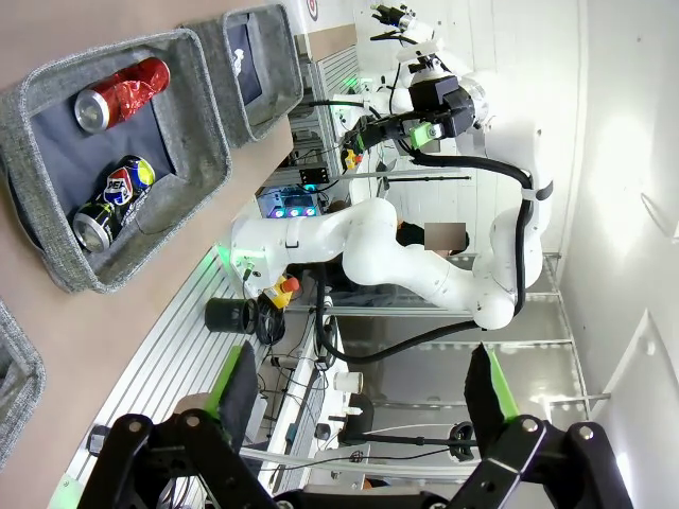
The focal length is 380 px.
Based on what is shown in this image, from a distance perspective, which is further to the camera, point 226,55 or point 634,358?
point 634,358

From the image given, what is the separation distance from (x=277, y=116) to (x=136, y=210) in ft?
1.218

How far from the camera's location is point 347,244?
0.847 meters

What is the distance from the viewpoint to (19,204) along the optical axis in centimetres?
25.9

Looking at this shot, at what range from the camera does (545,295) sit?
345.3cm

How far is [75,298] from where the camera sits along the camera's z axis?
1.140ft

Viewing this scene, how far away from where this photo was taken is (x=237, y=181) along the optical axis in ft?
2.287

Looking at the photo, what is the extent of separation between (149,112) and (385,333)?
305.3 cm

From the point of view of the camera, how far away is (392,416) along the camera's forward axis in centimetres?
282.9

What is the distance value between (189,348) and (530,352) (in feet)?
10.325

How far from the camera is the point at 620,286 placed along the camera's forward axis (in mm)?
2323

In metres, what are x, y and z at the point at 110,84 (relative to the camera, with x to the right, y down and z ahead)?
(-0.250, -0.188, 0.332)

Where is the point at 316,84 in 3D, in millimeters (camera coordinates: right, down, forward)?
(-124, -825, 1693)

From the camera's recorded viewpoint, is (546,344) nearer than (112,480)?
No

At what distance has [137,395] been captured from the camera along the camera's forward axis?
0.598m

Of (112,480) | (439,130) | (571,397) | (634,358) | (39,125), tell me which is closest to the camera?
(112,480)

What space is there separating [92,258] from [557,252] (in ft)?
13.423

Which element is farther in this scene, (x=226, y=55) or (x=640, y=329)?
(x=640, y=329)

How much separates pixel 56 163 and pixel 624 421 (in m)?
3.170

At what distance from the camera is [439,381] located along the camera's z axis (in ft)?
9.967

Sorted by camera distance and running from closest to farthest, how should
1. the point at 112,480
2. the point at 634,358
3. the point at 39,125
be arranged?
the point at 112,480 < the point at 39,125 < the point at 634,358

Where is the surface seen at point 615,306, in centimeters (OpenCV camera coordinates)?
(206.2, 36.2, 239.0)

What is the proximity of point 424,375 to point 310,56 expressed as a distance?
8.428 feet
